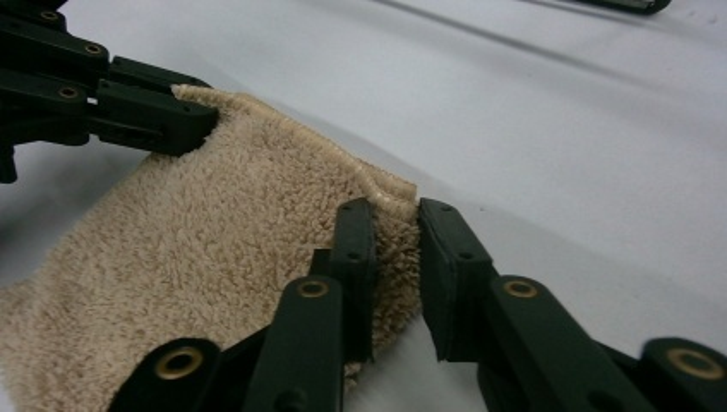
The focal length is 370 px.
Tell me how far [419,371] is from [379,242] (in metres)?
0.04

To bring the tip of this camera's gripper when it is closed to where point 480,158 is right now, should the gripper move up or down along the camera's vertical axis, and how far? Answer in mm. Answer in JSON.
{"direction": "up", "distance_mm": 22}

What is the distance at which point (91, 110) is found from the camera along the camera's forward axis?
0.13 meters

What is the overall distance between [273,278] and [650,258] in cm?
9.7

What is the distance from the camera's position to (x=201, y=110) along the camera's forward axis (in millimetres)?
143

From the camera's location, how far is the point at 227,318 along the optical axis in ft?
0.32

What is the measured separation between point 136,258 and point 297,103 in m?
0.09

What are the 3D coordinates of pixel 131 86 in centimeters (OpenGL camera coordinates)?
(-8.5, 4.4, -13.7)

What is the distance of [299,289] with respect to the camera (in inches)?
2.61

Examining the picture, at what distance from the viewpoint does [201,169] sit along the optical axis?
0.438 ft

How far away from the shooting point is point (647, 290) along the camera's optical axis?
0.09 meters

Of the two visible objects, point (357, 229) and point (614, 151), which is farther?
point (614, 151)

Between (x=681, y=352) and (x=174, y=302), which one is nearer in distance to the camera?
(x=681, y=352)

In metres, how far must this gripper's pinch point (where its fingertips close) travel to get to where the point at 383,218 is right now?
0.02

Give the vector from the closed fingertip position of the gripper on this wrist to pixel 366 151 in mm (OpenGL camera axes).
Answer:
(-8, 26, -25)

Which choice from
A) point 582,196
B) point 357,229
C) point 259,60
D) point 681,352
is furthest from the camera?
point 259,60

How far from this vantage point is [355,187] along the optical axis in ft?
0.33

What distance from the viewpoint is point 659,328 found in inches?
3.46

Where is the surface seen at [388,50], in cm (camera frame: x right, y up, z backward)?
(1.1, 6.6, -15.7)

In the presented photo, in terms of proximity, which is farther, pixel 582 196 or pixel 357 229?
pixel 582 196

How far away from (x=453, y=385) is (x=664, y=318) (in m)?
0.05

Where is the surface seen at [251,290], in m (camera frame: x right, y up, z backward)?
(-0.029, -0.022, -0.097)

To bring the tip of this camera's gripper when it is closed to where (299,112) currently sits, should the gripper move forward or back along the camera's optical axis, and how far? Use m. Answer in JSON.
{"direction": "forward", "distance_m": 0.045}

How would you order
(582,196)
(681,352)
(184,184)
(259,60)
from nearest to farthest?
1. (681,352)
2. (582,196)
3. (184,184)
4. (259,60)

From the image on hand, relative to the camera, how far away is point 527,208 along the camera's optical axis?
110 mm

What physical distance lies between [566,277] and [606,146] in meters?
0.04

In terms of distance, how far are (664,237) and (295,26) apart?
17.3 centimetres
